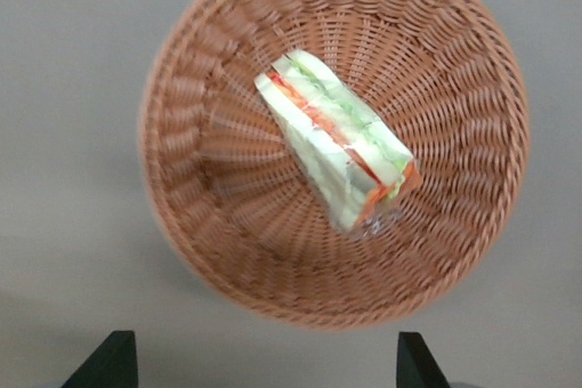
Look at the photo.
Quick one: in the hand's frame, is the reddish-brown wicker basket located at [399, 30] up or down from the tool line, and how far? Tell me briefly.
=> Just 15.1 centimeters up.
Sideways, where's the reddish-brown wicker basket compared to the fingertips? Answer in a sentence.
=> My estimate is 9.0 centimeters to the right.
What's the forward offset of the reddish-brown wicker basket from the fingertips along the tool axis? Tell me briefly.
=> Approx. 21.6 centimeters.
